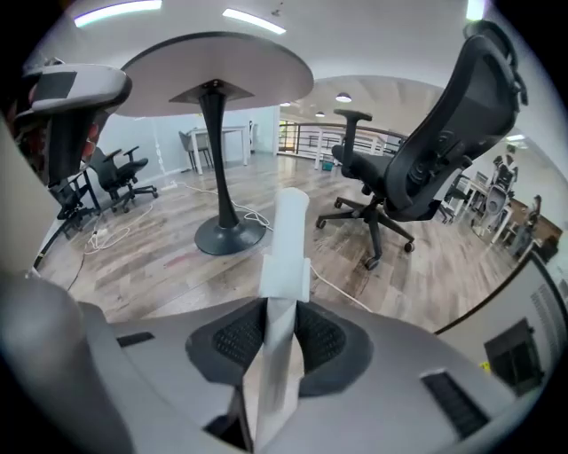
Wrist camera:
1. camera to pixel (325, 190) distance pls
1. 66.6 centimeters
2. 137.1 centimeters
2
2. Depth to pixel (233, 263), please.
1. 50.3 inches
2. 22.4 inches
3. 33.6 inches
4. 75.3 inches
2
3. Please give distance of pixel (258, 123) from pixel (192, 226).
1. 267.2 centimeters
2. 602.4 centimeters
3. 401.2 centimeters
3
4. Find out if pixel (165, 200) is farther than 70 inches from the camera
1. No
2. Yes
1
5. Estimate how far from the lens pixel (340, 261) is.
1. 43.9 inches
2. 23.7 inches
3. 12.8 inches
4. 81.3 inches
2
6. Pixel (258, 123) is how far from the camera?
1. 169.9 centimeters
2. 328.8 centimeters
2
